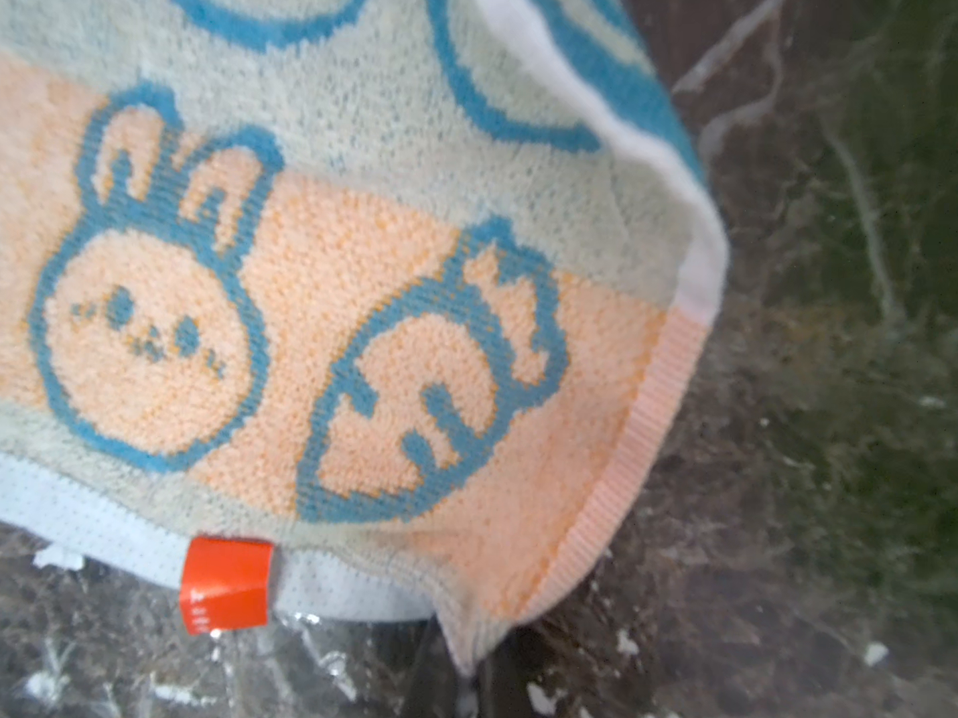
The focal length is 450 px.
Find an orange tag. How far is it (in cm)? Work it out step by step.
Location: (226, 585)
Edge pixels: (181, 584), (268, 591)
Span in pixels = √((268 − 181)² + (591 − 584)²) = 87 px
Physical span ≈ 1.6 cm
Distance = focal length × physical span ÷ span in pixels = 450 × 1.6 ÷ 87 = 8.3 cm
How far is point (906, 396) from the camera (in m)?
0.088
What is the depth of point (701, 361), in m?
0.089
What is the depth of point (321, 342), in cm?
8.6
